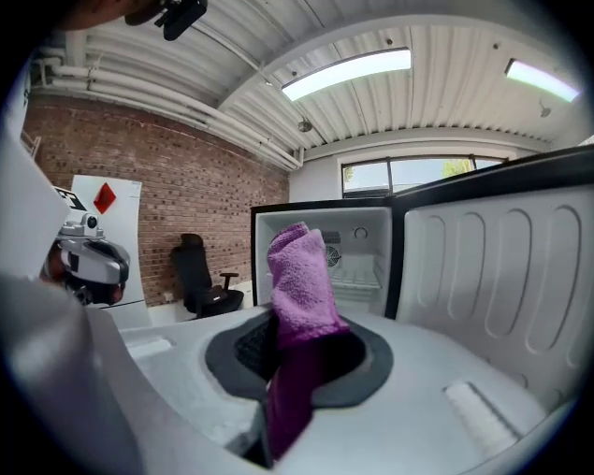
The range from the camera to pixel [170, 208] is 1.24 meters.
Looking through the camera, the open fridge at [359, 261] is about 0.48 meters away.
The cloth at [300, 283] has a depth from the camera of 0.09 meters.
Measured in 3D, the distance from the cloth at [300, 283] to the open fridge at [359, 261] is 0.46 meters.
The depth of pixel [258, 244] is 0.43 meters.
